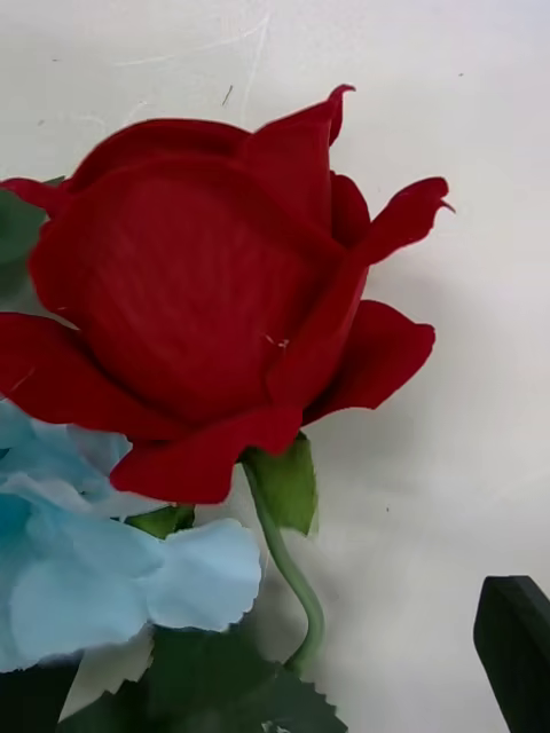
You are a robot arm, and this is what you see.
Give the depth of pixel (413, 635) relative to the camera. 0.147 meters
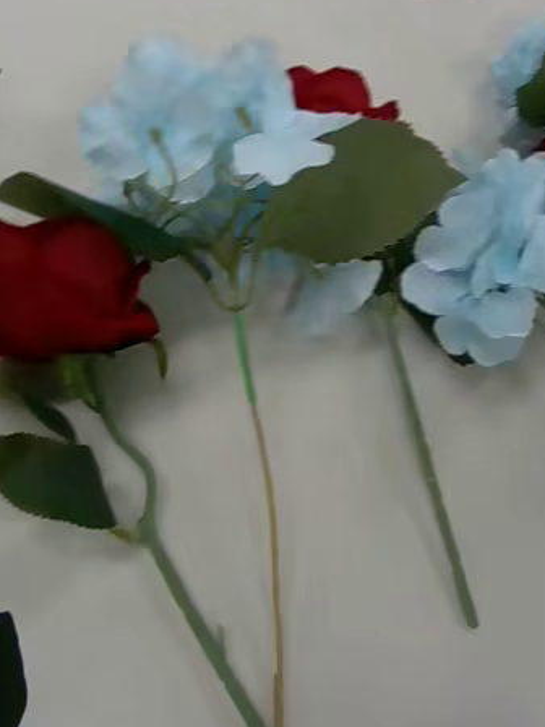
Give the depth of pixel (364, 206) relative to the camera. 0.306 meters
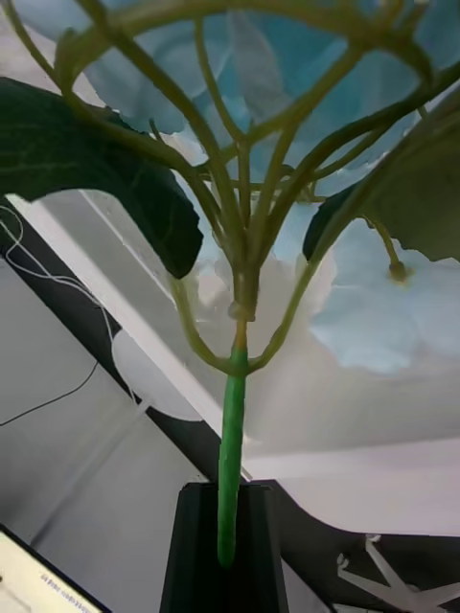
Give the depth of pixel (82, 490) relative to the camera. 1.460 meters
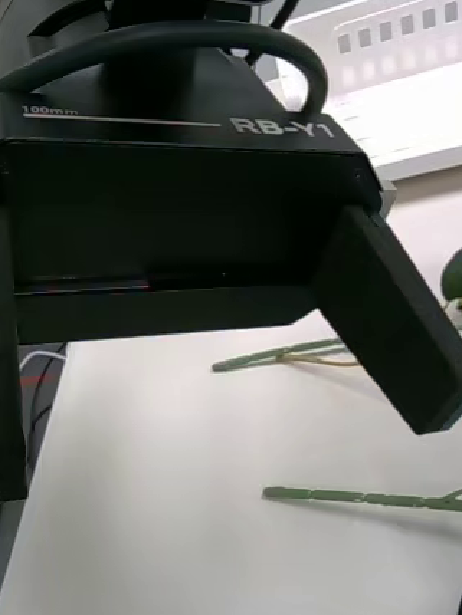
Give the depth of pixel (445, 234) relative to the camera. 0.498 meters
